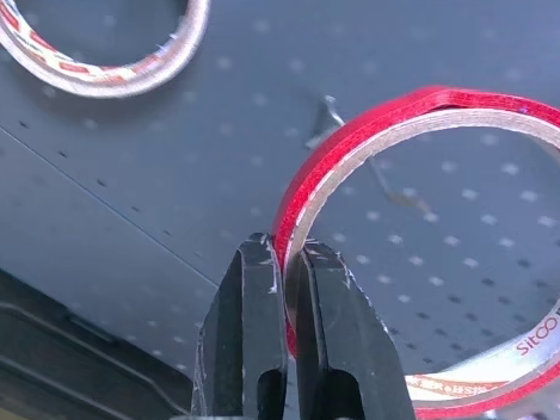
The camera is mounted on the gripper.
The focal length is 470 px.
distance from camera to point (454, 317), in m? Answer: 0.341
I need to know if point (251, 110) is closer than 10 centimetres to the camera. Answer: No.
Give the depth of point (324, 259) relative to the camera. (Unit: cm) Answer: 11.5
